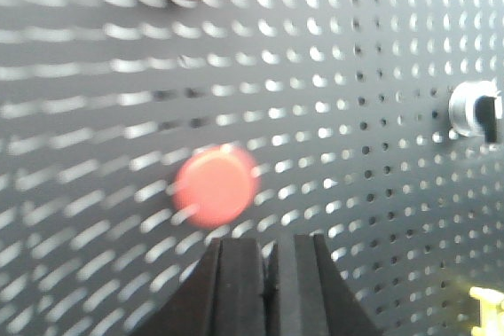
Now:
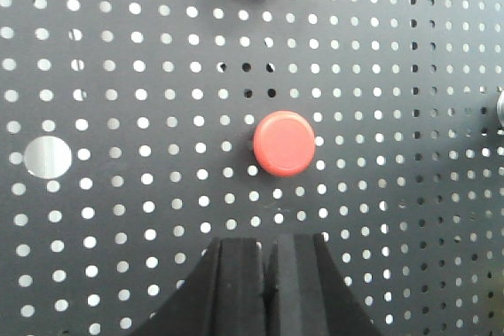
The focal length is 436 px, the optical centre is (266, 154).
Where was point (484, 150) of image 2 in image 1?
[437, 157]
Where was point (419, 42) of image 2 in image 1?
[363, 47]
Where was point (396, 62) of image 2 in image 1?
[339, 71]
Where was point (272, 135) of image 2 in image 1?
[201, 178]
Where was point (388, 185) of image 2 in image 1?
[337, 209]
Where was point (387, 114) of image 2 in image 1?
[332, 131]
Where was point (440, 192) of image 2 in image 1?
[392, 209]
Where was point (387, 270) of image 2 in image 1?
hidden
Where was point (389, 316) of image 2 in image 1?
out of view
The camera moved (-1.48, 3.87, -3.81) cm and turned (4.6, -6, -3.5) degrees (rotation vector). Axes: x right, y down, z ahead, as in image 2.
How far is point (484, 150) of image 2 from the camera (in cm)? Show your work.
Same point in image 1: (437, 157)
Lens distortion: small
Without the rotation = (437, 157) rotated by (-4.6, 6, 3.5) degrees = (492, 206)
Shift in y = 206 - 150 = 56 px
Pixels from centre = 206 - 154 = 52 px
Depth = (focal length * move down - pixels from centre * move ahead) / shift = (436 * 3.87 - 52 * (-3.81)) / 56 = (1687.32 - (-198.12)) / 56 = 1885.44 / 56 = 33.7 cm
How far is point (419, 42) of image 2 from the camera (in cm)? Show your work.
Same point in image 1: (363, 47)
Lens distortion: small
Without the rotation = (363, 47) rotated by (-4.6, 6, 3.5) degrees = (416, 88)
Shift in y = 88 - 42 = 46 px
Pixels from centre = 88 - 154 = -66 px
Depth = (focal length * move down - pixels from centre * move ahead) / shift = (436 * 3.87 - (-66) * (-3.81)) / 46 = (1687.32 - 251.46) / 46 = 1435.86 / 46 = 31.2 cm
